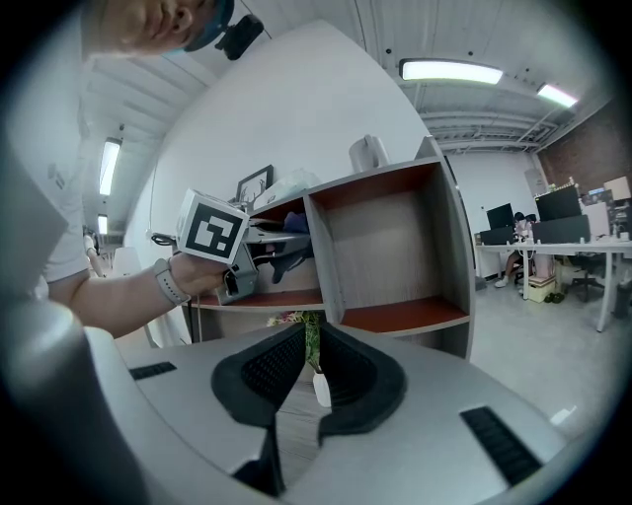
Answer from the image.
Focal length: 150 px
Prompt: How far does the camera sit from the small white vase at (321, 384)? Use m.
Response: 0.320 m

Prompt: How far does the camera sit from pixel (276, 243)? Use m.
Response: 0.216 m

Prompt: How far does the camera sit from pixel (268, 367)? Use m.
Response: 0.065 m

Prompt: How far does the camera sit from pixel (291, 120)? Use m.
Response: 0.426 m

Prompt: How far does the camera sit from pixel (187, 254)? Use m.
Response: 0.163 m

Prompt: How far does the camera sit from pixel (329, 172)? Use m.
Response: 0.384 m

